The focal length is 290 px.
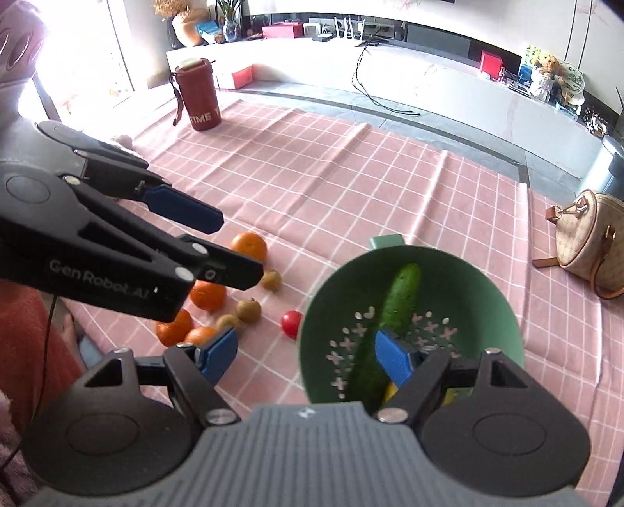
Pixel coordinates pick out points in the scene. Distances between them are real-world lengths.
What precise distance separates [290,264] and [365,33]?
5.694ft

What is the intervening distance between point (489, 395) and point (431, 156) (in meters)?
0.50

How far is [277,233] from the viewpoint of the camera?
1.236 feet

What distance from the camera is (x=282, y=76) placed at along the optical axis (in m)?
1.64

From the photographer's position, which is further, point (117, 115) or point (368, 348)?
point (117, 115)

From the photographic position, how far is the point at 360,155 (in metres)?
0.47

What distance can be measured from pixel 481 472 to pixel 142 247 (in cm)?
11.7

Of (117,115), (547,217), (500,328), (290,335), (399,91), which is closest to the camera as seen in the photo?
(500,328)

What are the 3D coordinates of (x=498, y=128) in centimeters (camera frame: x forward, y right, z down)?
(121.4, 103.5, -72.6)

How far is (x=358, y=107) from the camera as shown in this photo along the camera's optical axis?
140.5 centimetres

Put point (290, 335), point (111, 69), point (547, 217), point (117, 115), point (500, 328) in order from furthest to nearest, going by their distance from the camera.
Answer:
point (111, 69) > point (117, 115) > point (547, 217) > point (290, 335) > point (500, 328)

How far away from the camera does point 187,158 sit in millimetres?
506

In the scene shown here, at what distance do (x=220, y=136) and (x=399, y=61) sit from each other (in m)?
1.26

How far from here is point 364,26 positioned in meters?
1.31

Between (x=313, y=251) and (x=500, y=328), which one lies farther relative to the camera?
(x=313, y=251)

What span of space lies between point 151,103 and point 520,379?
2.44 m

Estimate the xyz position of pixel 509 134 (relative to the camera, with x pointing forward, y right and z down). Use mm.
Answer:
(1195, 1096, -698)

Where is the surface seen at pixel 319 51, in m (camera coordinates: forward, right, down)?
(1.401, 0.071, -1.248)

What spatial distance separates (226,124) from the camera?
0.57 meters

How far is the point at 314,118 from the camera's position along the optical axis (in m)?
0.56

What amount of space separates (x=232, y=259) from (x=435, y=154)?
46.7 centimetres

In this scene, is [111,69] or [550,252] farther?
[111,69]

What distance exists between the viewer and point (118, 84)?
6.944 feet
